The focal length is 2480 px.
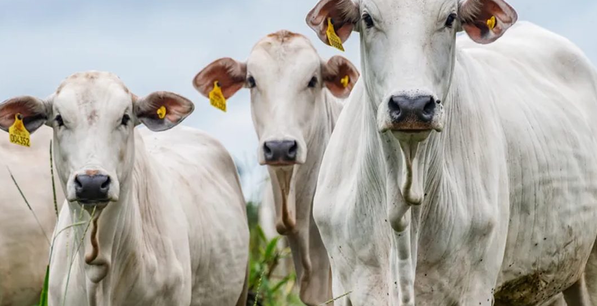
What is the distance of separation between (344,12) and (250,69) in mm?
7451

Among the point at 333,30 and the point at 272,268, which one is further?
the point at 272,268

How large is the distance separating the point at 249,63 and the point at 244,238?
1.33 meters

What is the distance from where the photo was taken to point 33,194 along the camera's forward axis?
18.3 meters

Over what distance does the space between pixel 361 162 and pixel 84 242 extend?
295 cm

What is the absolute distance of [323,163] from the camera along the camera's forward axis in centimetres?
1222

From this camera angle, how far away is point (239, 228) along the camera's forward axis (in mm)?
18152

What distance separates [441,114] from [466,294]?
1.69 meters

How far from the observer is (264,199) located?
883 inches

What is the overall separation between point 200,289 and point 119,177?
10.5 feet

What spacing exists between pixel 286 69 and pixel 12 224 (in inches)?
90.2

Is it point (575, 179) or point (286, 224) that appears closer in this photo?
point (575, 179)

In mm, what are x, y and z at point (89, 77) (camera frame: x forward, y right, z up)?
(13923, -1171, 425)

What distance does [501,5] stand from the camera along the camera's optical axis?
11.1 m

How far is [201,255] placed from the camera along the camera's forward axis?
54.6 feet

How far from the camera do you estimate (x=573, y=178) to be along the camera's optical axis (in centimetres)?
1341

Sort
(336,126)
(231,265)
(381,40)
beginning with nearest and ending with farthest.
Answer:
(381,40) < (336,126) < (231,265)

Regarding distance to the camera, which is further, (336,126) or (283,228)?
(283,228)

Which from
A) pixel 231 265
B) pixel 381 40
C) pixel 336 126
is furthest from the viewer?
pixel 231 265

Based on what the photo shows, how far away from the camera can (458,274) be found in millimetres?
11133

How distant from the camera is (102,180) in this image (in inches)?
498

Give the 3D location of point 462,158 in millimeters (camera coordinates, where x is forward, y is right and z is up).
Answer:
(11370, 751, -26)

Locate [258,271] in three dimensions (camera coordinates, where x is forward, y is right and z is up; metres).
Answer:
(20.39, -0.33, -0.97)
